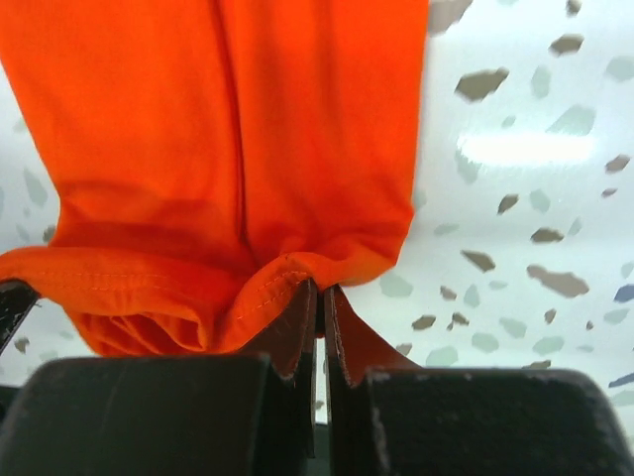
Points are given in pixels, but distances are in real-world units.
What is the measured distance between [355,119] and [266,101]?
0.038 m

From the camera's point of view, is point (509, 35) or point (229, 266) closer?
point (509, 35)

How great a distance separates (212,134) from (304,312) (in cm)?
10.7

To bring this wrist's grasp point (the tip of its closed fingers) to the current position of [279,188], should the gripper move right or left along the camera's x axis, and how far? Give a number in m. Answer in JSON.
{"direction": "left", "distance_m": 0.019}

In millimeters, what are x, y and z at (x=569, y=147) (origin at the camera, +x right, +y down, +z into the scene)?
(101, -40, 159)

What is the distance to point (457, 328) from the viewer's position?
211mm

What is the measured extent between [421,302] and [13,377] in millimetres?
331

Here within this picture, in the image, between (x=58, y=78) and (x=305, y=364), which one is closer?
(x=305, y=364)

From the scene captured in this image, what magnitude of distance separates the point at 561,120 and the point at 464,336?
117 millimetres

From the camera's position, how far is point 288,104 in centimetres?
16.4

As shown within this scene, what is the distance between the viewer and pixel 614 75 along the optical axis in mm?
145

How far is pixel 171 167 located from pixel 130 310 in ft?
0.230

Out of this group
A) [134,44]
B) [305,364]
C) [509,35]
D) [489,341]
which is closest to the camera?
[305,364]

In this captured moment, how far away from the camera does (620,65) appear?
14.3cm

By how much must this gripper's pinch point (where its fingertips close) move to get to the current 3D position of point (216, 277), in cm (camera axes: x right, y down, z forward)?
(-4.9, -0.3, 3.2)

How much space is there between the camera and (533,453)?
2.9 cm

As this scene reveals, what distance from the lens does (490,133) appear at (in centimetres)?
16.2

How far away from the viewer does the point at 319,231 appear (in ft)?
0.614

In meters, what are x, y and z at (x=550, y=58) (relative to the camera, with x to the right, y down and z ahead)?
(0.085, -0.070, 0.146)

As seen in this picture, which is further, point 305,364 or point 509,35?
point 509,35

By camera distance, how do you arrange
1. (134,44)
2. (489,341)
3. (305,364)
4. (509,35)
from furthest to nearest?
(489,341), (134,44), (509,35), (305,364)

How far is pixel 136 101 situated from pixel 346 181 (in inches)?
4.08

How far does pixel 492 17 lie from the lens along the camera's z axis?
0.469 ft

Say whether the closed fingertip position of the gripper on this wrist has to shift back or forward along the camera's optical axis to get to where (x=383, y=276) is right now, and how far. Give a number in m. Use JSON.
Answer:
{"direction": "forward", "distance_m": 0.055}

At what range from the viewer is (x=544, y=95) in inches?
5.98

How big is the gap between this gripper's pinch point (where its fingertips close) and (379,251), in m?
0.045

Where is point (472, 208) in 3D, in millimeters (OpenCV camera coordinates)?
(68, -16, 179)
